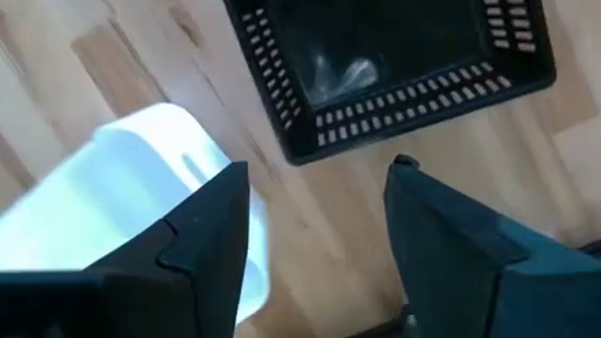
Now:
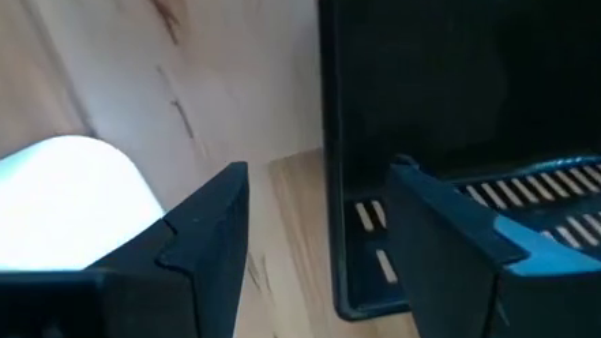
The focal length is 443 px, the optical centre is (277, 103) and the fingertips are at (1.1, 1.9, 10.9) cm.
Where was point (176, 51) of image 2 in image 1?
[198, 50]
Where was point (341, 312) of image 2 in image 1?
[288, 160]
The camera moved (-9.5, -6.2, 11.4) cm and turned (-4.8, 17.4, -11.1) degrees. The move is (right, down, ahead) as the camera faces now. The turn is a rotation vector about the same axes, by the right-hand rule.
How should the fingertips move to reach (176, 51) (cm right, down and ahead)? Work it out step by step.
Match in image 1: (198, 50)
Lens distortion: small
Without the rotation = (198, 50) rotated by (4.8, -17.4, 11.1) degrees = (62, -26)
Disparity in x = 62 − 176 = -114 px
Pixels from centre = 62 − 277 = -215 px
Depth = (focal length × move right − pixels from centre × move ahead) ÷ disparity = (443 × (-9.5) − (-215) × 11.4) ÷ (-114) = (-4208.5 − (-2451)) ÷ (-114) = -1757.5 ÷ (-114) = 15.4 cm
Right of the camera = (x − centre x) × depth ÷ focal length = (176 − 277) × 15.4 ÷ 443 = -3.5 cm
Down from the camera = (y − centre y) × depth ÷ focal length = (51 − 103) × 15.4 ÷ 443 = -1.8 cm
Offset = (right, down, depth) − fingertips = (-3.5, -1.8, 15.4) − (1.1, 1.9, 10.9) = (-4.6, -3.7, 4.5) cm
Between the fingers? no
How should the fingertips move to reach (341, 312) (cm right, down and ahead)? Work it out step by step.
Match in image 1: (288, 160)
Lens distortion: small
Without the rotation = (288, 160) rotated by (4.8, -17.4, 11.1) degrees = (143, 112)
Disparity in y = 112 − 312 = -200 px
Pixels from centre = 112 − 103 = 9 px
Depth = (focal length × move down − pixels from centre × move ahead) ÷ disparity = (443 × (-6.2) − 9 × 11.4) ÷ (-200) = (-2746.6 − 102.6) ÷ (-200) = -2849.2 ÷ (-200) = 14.2 cm
Right of the camera = (x − centre x) × depth ÷ focal length = (341 − 277) × 14.2 ÷ 443 = 2.1 cm
Down from the camera = (y − centre y) × depth ÷ focal length = (312 − 103) × 14.2 ÷ 443 = 6.7 cm
Offset = (right, down, depth) − fingertips = (2.1, 6.7, 14.2) − (1.1, 1.9, 10.9) = (1.0, 4.8, 3.3) cm
Between the fingers? no
